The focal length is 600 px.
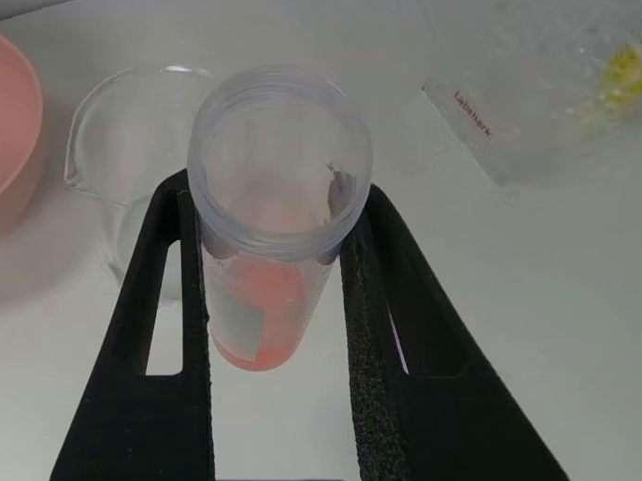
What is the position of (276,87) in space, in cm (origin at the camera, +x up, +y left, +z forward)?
(2.8, 0.8, 10.9)

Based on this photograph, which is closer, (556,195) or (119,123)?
(119,123)

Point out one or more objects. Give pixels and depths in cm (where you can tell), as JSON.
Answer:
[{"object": "clear beaker", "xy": [132, 135]}, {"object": "tube", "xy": [267, 253], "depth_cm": 10.4}]

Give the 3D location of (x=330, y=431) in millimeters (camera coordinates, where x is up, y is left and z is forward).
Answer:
(-98, -3, 320)

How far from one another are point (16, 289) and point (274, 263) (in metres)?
0.273

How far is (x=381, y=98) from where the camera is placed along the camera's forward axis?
0.422 m

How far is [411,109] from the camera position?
42.1 cm

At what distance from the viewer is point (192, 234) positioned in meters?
0.106

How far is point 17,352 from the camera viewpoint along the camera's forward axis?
308mm

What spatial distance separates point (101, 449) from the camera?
68 mm

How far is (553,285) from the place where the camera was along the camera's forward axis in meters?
0.378

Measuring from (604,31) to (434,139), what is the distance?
0.126m

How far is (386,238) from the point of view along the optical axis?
108 millimetres

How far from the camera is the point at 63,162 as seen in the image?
0.361 meters

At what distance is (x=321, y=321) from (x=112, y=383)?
272mm

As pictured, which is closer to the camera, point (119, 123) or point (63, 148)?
point (119, 123)

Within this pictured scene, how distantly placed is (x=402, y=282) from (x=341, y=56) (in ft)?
1.188

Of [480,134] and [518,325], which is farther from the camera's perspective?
[480,134]
